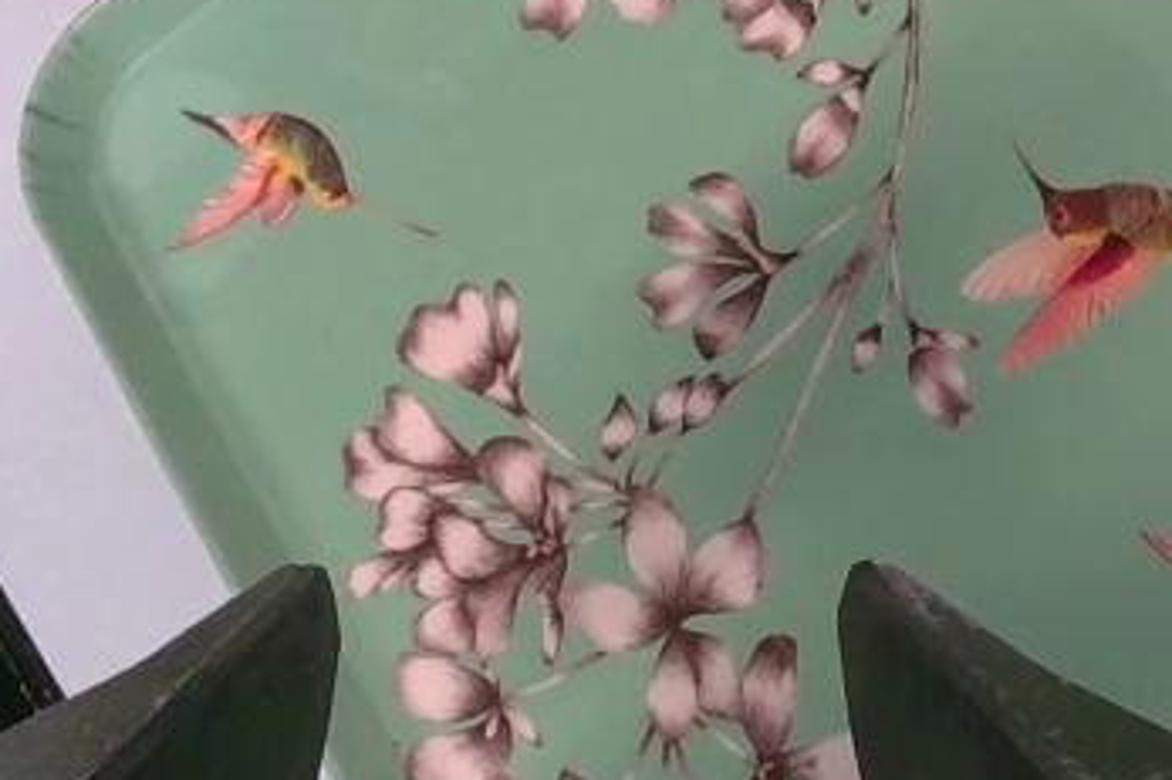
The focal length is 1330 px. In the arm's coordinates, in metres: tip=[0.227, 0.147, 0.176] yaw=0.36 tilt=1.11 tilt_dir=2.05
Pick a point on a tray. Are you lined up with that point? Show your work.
Tray: pixel (758, 319)
Going straight down, the gripper lands at: (750, 655)
Error right in the picture ≈ 0.005 m
Error up in the picture ≈ 0.078 m
Picture right, in the arm's axes = (cos(yaw), sin(yaw)) = (cos(0.36), sin(0.36)) = (0.936, 0.352)
Picture up, in the arm's axes = (-sin(yaw), cos(yaw)) = (-0.352, 0.936)
Move = error right * picture right + error up * picture up = 0.005 * (0.936, 0.352) + 0.078 * (-0.352, 0.936) = (-0.023, 0.075) m
Target = tip + move = (0.227, 0.147) + (-0.023, 0.075) = (0.204, 0.222) m
Distance to move = sqrt((-0.023)^2 + 0.075^2) = 0.078 m
Lined up (within 0.02 m)? 0.078 >= 0.02, so no
